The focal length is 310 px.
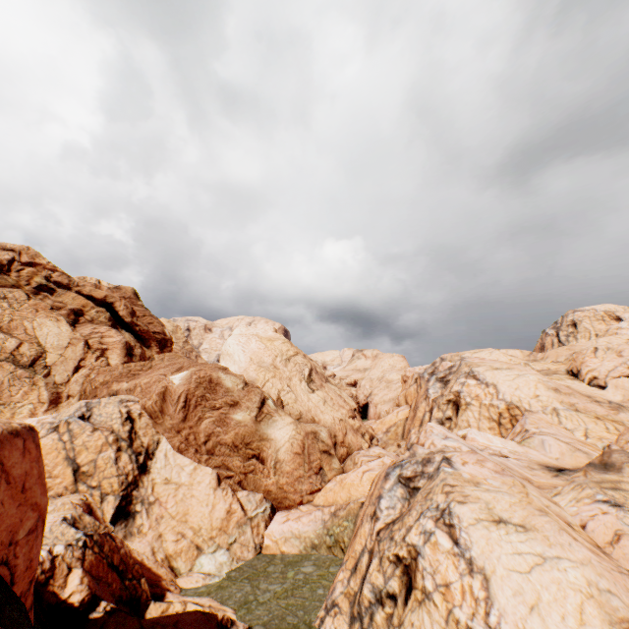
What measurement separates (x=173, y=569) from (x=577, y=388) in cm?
4407

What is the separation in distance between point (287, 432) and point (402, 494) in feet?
47.6

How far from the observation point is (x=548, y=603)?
9.20 m

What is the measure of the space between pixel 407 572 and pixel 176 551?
15.9 meters

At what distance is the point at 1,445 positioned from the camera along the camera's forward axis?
7.06 metres

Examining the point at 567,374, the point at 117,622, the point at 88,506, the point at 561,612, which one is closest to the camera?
the point at 561,612

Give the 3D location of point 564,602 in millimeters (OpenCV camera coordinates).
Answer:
(7276, 8391, 9148)

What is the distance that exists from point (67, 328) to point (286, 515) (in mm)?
29207

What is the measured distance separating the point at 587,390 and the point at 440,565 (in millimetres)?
38275

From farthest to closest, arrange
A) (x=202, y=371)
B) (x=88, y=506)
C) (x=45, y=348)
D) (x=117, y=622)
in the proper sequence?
(x=45, y=348) > (x=202, y=371) > (x=88, y=506) > (x=117, y=622)

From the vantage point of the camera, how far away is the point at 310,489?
27.7 m

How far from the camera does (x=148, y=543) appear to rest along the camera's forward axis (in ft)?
65.6

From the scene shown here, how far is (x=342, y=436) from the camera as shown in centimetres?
3428

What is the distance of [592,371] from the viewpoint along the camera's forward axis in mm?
39156

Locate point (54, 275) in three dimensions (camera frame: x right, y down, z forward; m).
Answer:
(-31.49, -4.70, 38.09)

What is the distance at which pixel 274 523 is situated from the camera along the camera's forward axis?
80.9ft

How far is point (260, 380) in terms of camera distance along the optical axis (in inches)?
1463

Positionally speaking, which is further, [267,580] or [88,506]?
[88,506]

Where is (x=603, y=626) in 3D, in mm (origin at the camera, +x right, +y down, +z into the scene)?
(8031, 8658, 8727)

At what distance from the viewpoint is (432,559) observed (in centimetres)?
1130

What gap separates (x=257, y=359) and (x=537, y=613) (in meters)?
33.1

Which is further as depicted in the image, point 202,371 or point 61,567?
point 202,371

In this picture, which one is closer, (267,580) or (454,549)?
(454,549)
